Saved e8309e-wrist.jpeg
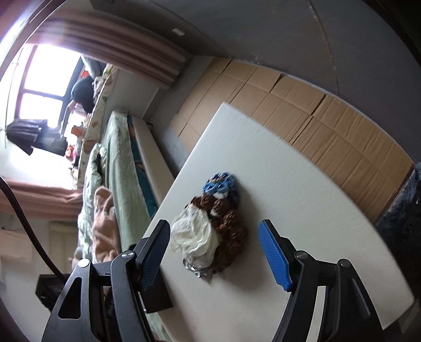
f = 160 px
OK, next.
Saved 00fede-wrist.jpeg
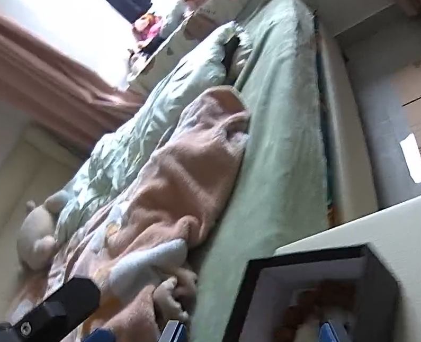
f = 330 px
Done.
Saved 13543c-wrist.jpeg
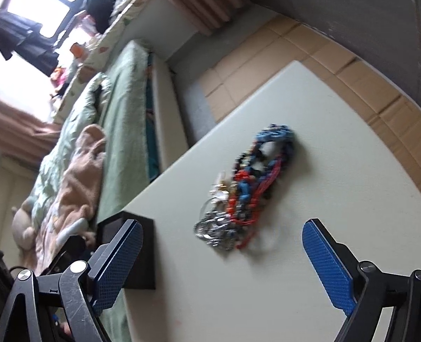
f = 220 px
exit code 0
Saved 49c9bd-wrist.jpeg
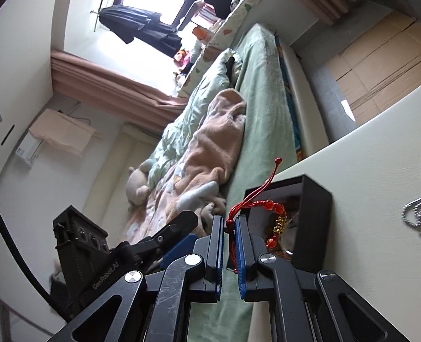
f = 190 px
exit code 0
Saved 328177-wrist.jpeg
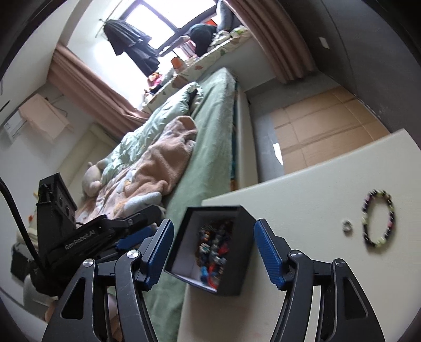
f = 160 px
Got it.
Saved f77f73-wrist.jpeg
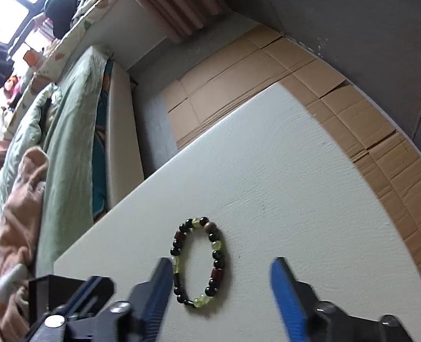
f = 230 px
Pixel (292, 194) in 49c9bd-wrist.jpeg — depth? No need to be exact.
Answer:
It's roughly 9 inches from the lens.
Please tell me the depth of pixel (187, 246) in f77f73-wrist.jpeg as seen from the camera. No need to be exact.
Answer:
7 inches.
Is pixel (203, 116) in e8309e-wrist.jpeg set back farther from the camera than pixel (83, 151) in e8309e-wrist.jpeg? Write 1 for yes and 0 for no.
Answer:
0
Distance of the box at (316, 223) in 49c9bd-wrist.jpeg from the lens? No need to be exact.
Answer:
That's 7 inches.
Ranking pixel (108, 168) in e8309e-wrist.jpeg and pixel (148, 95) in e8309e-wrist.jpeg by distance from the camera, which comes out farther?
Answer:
My answer is pixel (148, 95) in e8309e-wrist.jpeg.
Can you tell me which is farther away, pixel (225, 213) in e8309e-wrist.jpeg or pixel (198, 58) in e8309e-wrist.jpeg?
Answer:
The more distant is pixel (198, 58) in e8309e-wrist.jpeg.
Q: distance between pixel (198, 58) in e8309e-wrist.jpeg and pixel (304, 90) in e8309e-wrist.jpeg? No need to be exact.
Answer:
Approximately 43 inches.
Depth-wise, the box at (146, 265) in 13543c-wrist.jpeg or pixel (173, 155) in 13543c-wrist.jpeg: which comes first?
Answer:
The box at (146, 265) in 13543c-wrist.jpeg is nearer.
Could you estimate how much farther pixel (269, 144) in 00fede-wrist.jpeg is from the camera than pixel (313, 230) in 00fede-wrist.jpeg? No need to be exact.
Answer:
I'd say 4 inches.
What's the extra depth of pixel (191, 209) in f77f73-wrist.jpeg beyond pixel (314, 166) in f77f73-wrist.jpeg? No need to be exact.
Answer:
Around 2 inches, I think.
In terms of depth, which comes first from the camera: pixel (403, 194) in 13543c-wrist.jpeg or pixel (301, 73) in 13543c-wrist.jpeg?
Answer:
pixel (403, 194) in 13543c-wrist.jpeg
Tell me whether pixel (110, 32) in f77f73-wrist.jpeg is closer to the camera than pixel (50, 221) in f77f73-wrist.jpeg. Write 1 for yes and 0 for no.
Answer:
0
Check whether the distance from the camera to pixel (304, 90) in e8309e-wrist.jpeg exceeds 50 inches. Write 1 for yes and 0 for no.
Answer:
0
